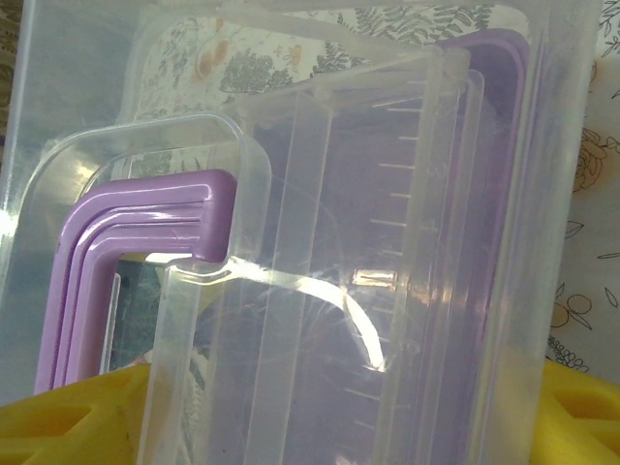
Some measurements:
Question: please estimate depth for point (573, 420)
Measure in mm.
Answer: About 60 millimetres from the camera.

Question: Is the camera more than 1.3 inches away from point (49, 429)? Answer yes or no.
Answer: yes

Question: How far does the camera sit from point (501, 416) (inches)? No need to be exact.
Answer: 3 inches, roughly.

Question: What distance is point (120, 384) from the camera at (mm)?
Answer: Around 76 millimetres.

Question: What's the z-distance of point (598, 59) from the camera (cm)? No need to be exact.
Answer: 16 centimetres, roughly.

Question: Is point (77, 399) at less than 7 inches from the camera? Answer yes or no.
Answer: yes

